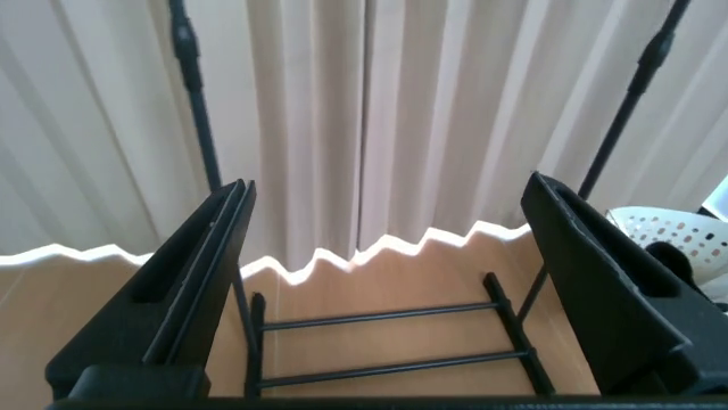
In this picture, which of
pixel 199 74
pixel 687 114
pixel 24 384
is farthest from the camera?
pixel 687 114

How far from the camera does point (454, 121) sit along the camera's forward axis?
1.08m

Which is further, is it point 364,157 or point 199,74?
point 364,157

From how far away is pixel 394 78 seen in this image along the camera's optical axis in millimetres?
955

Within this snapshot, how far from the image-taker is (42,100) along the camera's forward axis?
88.0cm

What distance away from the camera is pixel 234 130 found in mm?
970

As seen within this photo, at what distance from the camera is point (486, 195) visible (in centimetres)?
125.1

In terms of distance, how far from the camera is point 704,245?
3.496 ft

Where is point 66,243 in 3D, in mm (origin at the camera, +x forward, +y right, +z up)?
(1202, -955, -142)

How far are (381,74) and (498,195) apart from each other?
2.058ft

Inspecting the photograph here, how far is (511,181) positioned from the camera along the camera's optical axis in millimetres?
1250

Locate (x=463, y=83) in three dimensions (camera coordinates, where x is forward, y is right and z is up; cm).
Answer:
(101.0, 28.0, 31.6)

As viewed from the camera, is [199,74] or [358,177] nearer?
[199,74]

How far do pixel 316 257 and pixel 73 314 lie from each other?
0.75 metres

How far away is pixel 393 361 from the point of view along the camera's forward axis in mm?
1008

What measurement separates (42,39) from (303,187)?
0.67m

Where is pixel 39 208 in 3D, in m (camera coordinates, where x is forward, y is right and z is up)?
(1.093, -0.948, -0.028)

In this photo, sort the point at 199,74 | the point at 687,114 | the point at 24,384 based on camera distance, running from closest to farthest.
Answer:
1. the point at 199,74
2. the point at 24,384
3. the point at 687,114

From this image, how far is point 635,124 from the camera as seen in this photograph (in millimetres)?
1142

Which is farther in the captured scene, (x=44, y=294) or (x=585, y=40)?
(x=44, y=294)

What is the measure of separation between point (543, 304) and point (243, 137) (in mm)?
1035

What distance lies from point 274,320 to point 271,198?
1.186 feet

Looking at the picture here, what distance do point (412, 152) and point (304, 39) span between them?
435 millimetres
